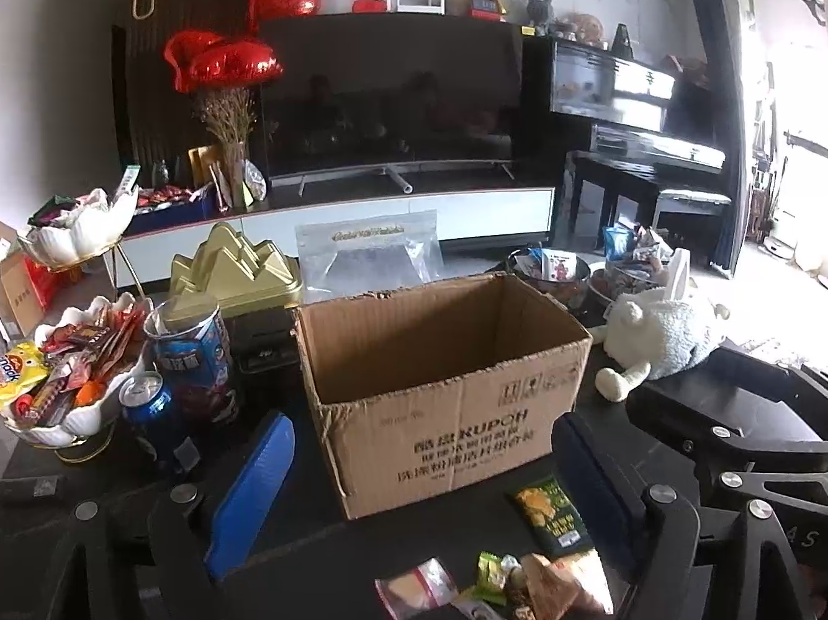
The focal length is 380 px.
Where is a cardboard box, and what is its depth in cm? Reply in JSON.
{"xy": [439, 387], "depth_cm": 25.8}
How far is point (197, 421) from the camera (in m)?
0.386
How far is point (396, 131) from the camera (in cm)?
153.8
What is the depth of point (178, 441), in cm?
31.8
